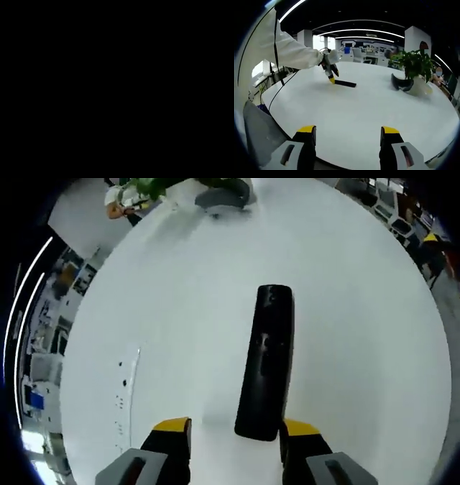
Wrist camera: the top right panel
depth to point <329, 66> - 39.0cm.
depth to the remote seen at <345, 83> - 44.8cm.
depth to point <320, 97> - 34.5cm.
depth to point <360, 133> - 19.5cm.
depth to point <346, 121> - 23.5cm.
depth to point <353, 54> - 206.6cm.
